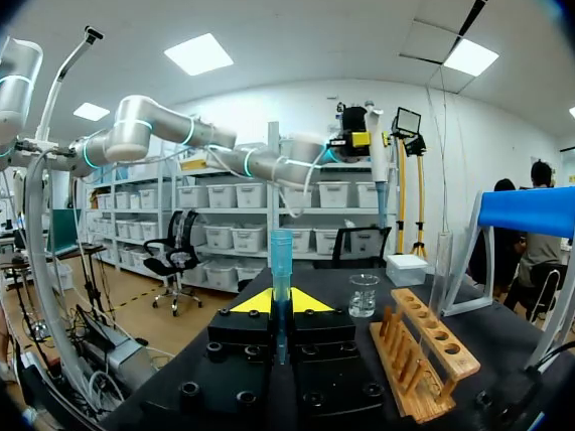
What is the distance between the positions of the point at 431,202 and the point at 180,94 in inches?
145.21

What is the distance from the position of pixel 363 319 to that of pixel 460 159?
2839 mm

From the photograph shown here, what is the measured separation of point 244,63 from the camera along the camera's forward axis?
197.5 cm

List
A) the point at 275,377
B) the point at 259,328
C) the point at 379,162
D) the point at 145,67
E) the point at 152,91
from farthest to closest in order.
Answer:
1. the point at 152,91
2. the point at 145,67
3. the point at 379,162
4. the point at 275,377
5. the point at 259,328

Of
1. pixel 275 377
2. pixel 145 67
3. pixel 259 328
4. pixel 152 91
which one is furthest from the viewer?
pixel 152 91

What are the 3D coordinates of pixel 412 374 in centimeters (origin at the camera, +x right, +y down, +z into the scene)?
(15.6, 19.7, 17.4)

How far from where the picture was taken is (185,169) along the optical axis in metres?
2.194

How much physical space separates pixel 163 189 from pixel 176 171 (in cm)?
33.4

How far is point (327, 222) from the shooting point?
225.8cm

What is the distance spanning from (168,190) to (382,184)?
268.4 centimetres

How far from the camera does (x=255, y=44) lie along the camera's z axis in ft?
5.394

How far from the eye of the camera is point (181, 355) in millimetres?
257

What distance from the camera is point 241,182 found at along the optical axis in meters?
2.428

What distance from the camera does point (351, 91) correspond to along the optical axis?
2261 mm

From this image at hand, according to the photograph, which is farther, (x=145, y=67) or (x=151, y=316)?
(x=145, y=67)

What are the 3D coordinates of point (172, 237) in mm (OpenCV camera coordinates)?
(-1196, 228, 1985)

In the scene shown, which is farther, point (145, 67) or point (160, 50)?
point (145, 67)

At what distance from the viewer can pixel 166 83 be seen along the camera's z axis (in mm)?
2104

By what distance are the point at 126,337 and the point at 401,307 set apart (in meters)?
1.202

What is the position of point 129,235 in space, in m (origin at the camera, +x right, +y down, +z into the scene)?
(-2.216, 0.281, 2.376)

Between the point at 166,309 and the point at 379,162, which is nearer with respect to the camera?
the point at 379,162

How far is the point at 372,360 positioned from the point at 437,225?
2.520 metres

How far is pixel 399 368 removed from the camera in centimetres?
20.1
